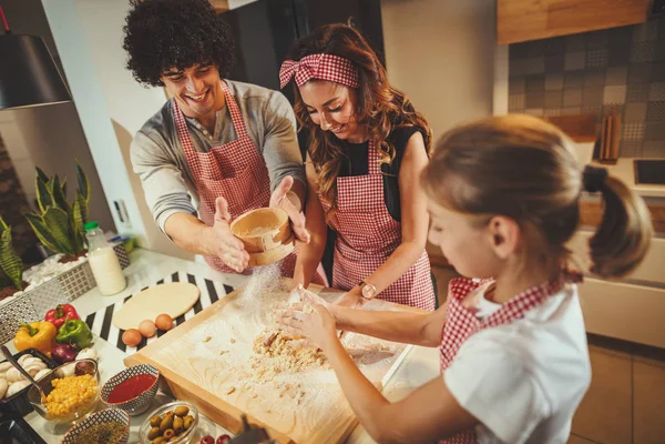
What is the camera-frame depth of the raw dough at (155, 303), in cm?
168.0
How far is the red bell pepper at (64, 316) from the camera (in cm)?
156.4
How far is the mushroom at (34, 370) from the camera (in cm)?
124.8
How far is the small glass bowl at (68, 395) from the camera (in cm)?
114.2
